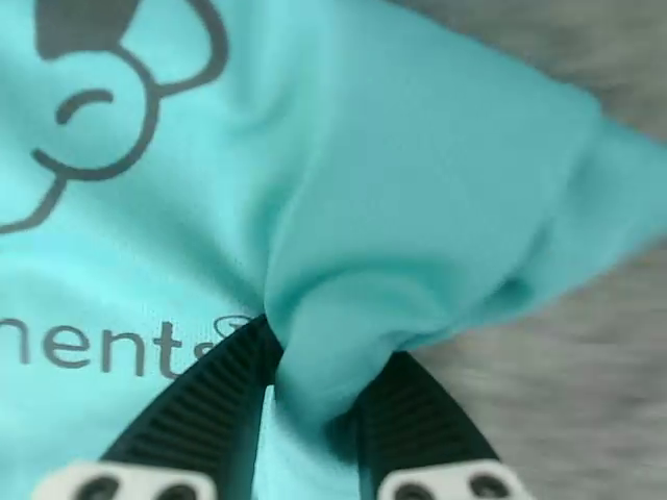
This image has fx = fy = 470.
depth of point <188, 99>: 109 mm
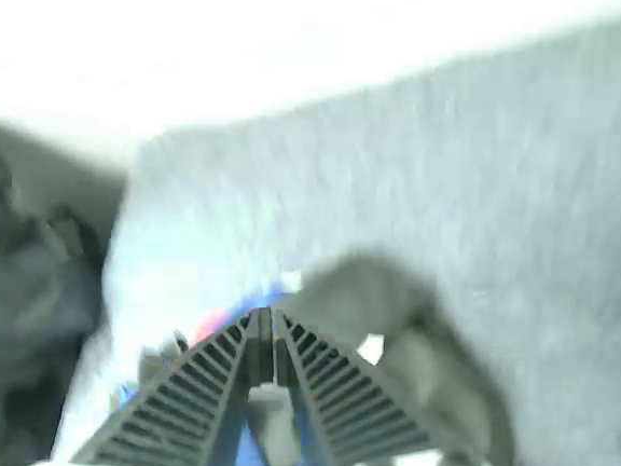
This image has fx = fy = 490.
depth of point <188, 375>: 100 mm
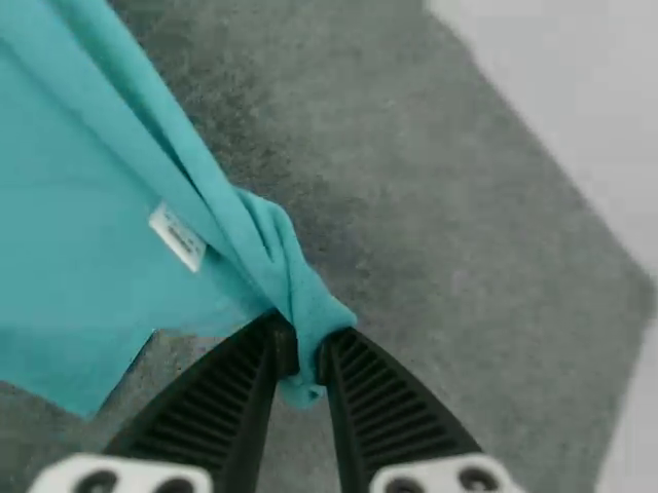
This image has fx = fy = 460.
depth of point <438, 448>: 84 mm
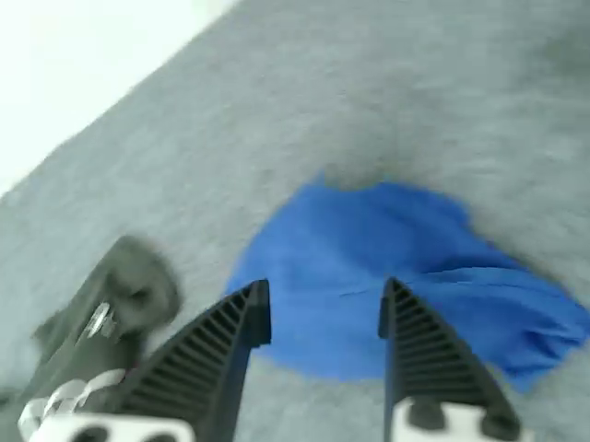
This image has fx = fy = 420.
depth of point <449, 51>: 357 mm
